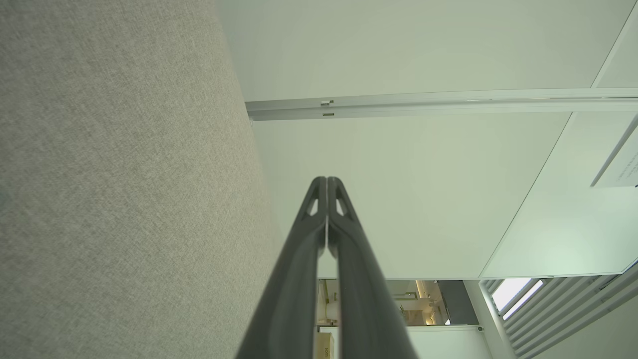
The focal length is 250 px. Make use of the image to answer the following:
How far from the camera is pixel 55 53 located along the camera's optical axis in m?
0.118

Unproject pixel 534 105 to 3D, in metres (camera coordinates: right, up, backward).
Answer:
(0.598, 0.184, -0.650)

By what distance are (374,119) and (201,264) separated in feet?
2.037

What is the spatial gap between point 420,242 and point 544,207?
468mm

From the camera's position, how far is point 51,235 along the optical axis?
11.9 centimetres

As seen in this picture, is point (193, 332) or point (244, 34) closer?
point (193, 332)

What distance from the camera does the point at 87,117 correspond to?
13.6cm

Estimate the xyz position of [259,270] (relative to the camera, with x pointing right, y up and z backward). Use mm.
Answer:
(-102, -171, -420)

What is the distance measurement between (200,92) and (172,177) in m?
0.096

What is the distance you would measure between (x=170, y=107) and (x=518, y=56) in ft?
2.530

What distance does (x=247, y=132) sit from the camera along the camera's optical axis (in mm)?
380

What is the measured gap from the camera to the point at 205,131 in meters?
0.256

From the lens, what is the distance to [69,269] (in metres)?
0.127

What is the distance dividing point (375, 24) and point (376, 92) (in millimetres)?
169

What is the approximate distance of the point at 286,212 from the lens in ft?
3.356

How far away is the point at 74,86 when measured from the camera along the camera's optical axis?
0.128 metres

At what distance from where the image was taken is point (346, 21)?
57.7 cm

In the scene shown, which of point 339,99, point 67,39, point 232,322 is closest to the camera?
point 67,39

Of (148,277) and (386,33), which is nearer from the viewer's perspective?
(148,277)

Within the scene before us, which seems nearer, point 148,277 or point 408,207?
point 148,277

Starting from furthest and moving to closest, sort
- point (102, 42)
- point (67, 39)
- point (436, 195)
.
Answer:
point (436, 195) > point (102, 42) > point (67, 39)

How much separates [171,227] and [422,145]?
742 mm

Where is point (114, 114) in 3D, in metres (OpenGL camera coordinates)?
(-0.132, 0.038, -0.153)
